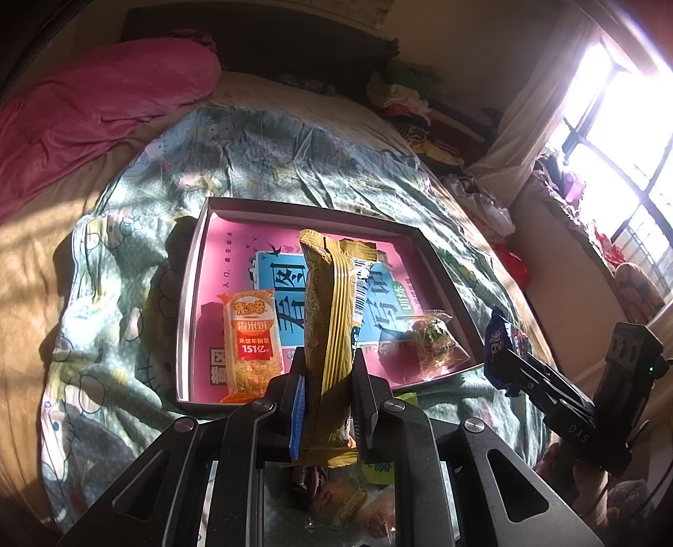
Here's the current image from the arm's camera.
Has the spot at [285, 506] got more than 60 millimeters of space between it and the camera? Yes.
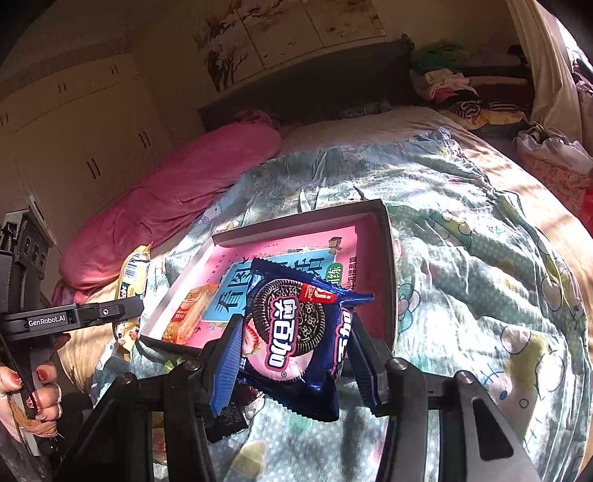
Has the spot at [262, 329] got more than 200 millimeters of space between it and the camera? No.
